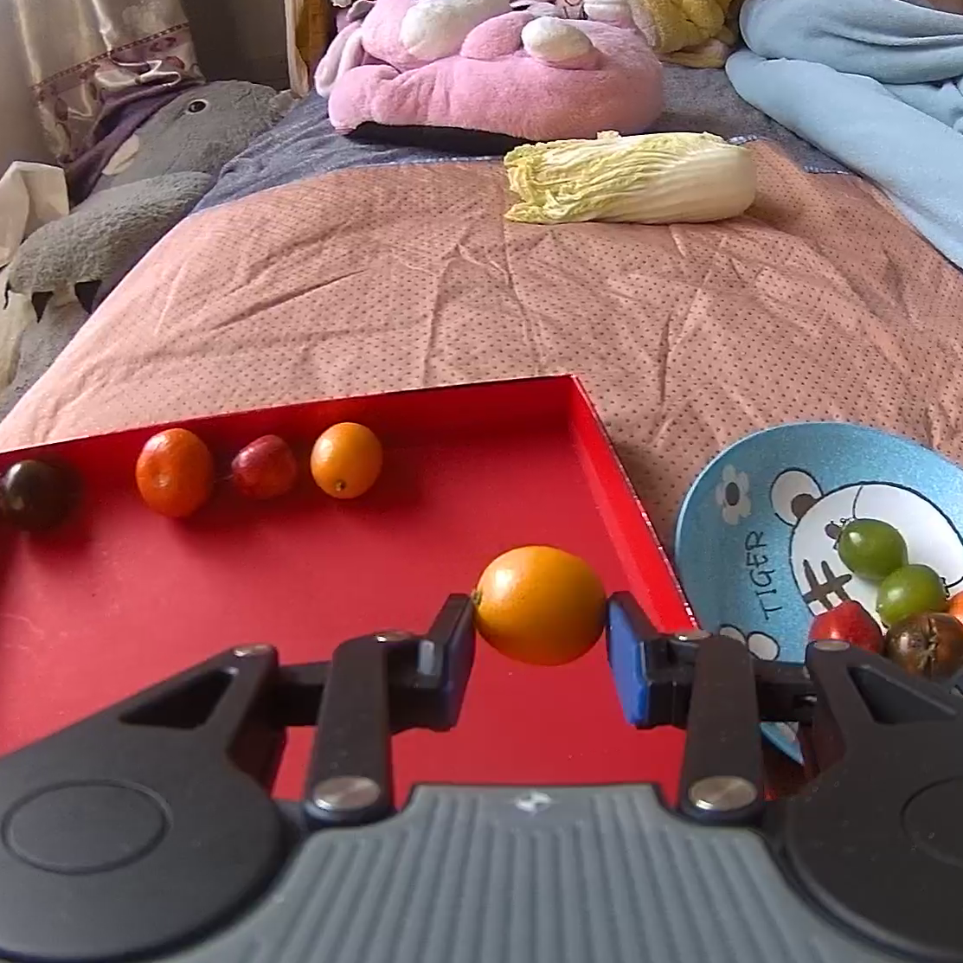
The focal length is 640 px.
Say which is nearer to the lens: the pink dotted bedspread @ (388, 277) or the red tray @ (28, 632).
red tray
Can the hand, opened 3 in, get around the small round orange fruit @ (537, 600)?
Yep
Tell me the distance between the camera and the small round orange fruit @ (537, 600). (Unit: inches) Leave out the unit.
5.6
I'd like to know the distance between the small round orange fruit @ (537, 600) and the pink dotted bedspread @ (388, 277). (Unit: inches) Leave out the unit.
13.6
